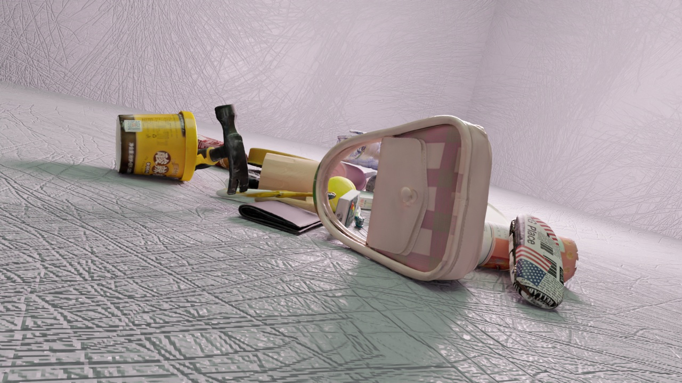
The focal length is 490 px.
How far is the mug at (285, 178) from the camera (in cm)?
84.1
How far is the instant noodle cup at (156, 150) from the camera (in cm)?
80.7
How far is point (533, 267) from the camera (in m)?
0.60
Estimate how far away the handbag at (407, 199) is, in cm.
62.4
